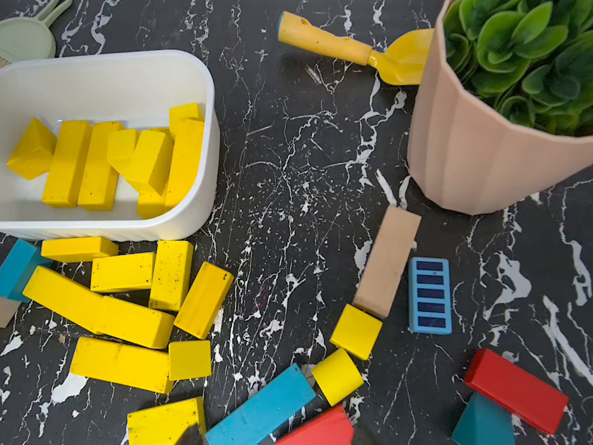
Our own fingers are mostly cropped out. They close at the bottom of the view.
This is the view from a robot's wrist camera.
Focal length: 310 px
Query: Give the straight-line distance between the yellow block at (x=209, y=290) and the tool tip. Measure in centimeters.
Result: roughly 19.5 centimeters
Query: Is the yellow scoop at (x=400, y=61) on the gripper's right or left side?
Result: Pretty sure it's right.
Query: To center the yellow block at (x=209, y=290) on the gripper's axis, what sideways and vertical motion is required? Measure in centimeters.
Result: The gripper should go 6.3 centimeters left and 5.5 centimeters down.
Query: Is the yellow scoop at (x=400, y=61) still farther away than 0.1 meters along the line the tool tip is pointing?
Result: yep
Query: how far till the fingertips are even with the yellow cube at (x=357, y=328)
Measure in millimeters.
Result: Still 132 millimeters.
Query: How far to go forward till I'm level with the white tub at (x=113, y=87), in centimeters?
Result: 29.7 centimeters ahead.
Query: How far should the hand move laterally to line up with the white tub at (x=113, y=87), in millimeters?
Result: Just about 171 millimeters left.
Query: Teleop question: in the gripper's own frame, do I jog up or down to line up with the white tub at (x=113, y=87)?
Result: To aim directly at the white tub at (x=113, y=87), the end effector must shift, in its own frame, up.
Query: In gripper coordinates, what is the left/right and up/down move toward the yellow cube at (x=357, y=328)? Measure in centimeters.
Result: The alignment correction needed for the yellow cube at (x=357, y=328) in the gripper's own frame is 5.9 centimeters right and 6.1 centimeters down.
